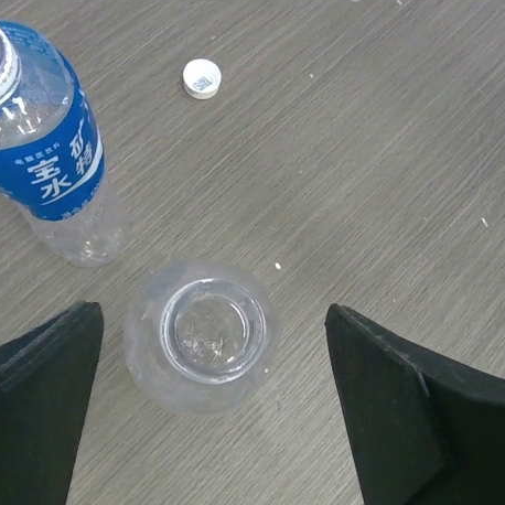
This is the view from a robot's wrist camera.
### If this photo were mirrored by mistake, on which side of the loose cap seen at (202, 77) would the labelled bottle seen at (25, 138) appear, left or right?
right

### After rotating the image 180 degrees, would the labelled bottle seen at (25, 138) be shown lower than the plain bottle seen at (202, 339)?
yes

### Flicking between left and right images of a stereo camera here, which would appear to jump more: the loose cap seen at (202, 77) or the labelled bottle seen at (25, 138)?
the labelled bottle

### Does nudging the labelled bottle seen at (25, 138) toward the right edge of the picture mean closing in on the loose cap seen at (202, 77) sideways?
yes

